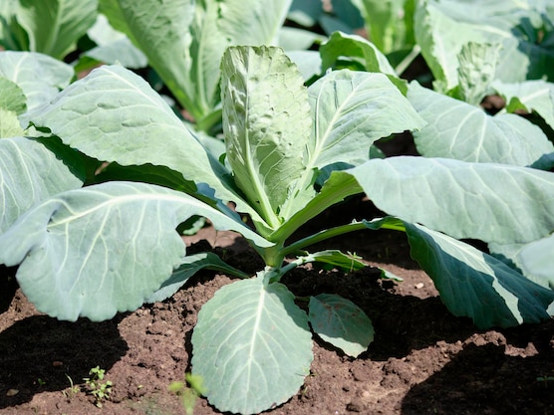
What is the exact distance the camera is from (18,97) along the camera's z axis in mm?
3120

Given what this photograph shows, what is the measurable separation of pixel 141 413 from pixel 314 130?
1285 millimetres

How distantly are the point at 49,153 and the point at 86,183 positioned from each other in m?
0.35

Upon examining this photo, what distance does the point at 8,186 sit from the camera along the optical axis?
265 centimetres

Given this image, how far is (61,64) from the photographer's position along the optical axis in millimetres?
4027

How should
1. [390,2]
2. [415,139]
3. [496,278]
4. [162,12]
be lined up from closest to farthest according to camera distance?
[496,278], [415,139], [162,12], [390,2]

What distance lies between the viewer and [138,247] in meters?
2.31

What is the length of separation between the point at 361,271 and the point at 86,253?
1.18m

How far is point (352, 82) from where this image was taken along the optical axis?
3023 millimetres

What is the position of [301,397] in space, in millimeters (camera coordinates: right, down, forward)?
(78, 609, 2361)

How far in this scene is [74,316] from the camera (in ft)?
7.09

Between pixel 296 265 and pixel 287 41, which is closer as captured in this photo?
pixel 296 265

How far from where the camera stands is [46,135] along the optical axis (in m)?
2.83

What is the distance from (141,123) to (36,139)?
428mm

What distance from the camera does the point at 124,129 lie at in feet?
8.92

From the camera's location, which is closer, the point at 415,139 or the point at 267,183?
the point at 267,183

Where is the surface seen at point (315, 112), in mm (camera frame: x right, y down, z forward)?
(154, -381, 2968)

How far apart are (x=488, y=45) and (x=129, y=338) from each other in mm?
2272

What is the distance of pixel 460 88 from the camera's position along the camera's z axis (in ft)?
12.5

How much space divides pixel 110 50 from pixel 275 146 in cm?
231

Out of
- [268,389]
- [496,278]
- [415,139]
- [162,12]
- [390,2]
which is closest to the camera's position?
[268,389]

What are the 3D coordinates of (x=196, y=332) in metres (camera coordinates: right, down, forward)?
(-0.27, 0.42, 2.46)
